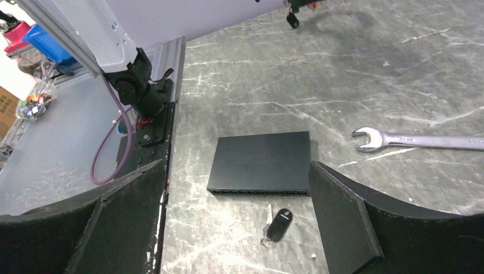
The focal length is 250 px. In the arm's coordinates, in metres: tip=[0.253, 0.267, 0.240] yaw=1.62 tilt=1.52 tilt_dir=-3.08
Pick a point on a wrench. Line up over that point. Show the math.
Wrench: pixel (383, 139)
Where the gripper would land: (293, 251)
Gap right in the image: about 0.152 m
Gap up in the image: about 0.143 m
Image right, in the arm's axes = (cos(yaw), sin(yaw)) = (cos(1.62), sin(1.62)) = (-0.049, 0.999)
Image up, in the arm's axes = (-sin(yaw), cos(yaw)) = (-0.999, -0.049)
Move = gap right * image right + gap up * image up = 0.152 * (-0.049, 0.999) + 0.143 * (-0.999, -0.049) = (-0.150, 0.145) m
Target = tip + move = (0.253, 0.267) + (-0.150, 0.145) = (0.103, 0.412) m
Distance to move = sqrt((-0.150)^2 + 0.145^2) = 0.209 m
Already lined up (within 0.02 m)? 0.209 >= 0.02, so no
